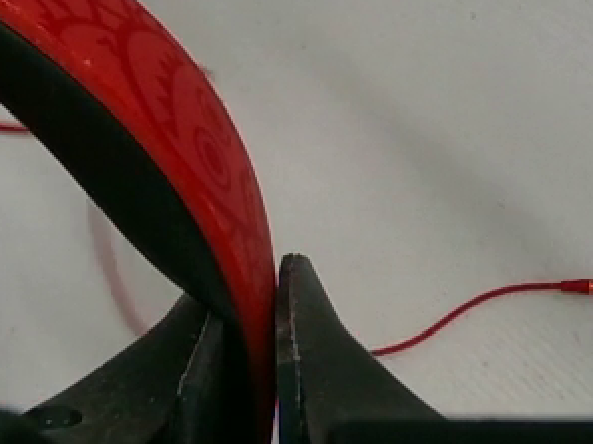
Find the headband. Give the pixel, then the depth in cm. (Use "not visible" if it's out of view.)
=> 115,77, 9.3 centimeters
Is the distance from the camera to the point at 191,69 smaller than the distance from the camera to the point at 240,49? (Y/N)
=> Y
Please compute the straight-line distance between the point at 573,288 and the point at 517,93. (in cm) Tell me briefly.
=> About 10.6 centimeters.
